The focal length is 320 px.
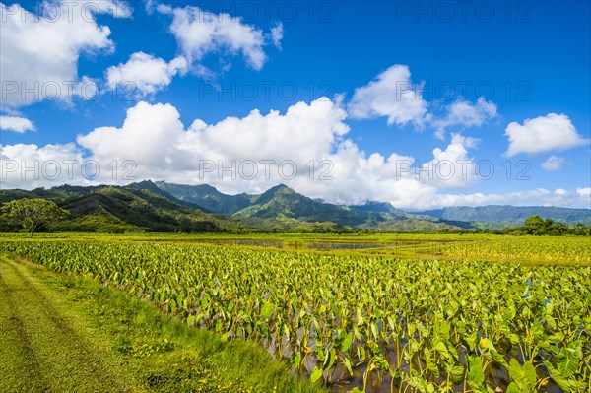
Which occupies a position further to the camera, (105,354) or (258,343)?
(258,343)

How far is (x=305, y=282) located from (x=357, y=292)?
11.1 ft

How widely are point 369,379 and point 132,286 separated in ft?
51.2

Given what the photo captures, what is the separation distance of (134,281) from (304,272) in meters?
11.4

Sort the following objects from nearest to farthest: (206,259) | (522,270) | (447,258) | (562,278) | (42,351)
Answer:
(42,351), (562,278), (522,270), (206,259), (447,258)

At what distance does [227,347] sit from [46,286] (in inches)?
565

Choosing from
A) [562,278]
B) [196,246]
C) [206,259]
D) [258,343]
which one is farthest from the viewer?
[196,246]

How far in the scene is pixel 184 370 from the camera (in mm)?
8664

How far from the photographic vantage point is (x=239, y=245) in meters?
67.4

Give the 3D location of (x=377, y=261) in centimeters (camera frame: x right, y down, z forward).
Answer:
(783, 619, 3033)

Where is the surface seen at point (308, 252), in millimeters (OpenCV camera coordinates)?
(2112, 8918, 50625)

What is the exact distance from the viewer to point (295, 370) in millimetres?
9906

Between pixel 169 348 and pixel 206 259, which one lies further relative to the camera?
pixel 206 259

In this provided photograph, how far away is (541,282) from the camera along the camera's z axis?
18.2 metres

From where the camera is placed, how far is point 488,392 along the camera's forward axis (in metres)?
6.25

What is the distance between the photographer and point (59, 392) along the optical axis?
7141 mm

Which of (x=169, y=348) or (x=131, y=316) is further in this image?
(x=131, y=316)

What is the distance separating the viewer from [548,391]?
9273mm

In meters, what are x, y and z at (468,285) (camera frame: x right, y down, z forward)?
(9.60, 4.92, 17.70)

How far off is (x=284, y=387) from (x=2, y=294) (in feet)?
52.3

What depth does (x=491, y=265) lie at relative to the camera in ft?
96.8

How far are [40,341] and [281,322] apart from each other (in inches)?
306

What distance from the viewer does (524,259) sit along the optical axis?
43.2 metres
